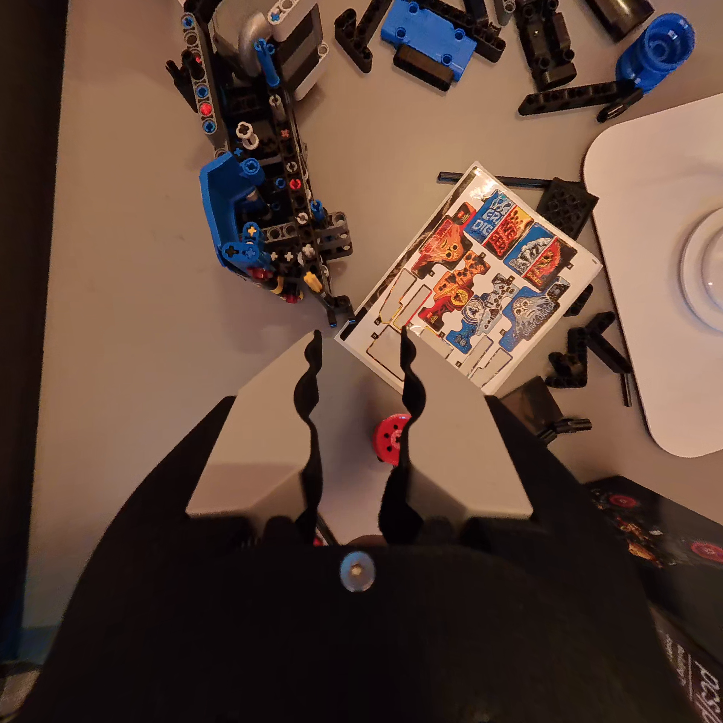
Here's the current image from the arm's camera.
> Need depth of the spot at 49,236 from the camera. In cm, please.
18.9 centimetres
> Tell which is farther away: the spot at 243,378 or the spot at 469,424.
the spot at 243,378
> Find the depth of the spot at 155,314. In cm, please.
19.5 centimetres
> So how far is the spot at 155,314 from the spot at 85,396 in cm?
6.9 centimetres
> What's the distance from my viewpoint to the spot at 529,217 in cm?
19.5 centimetres
